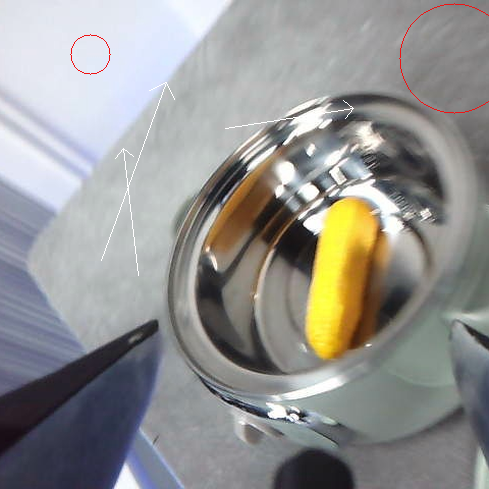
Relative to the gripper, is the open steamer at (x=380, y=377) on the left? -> No.
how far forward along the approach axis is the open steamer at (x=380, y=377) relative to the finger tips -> 0.085 m.
